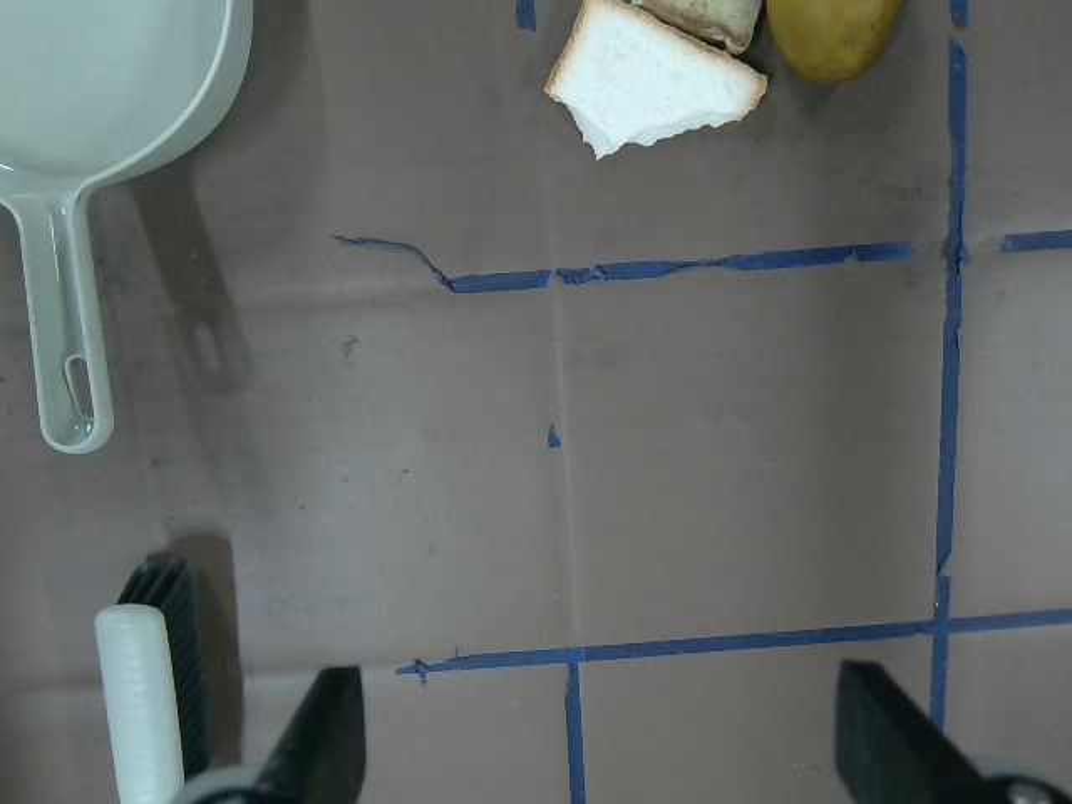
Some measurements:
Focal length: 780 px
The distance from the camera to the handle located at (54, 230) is 38.3 centimeters.
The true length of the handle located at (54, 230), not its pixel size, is 13.0 centimeters.
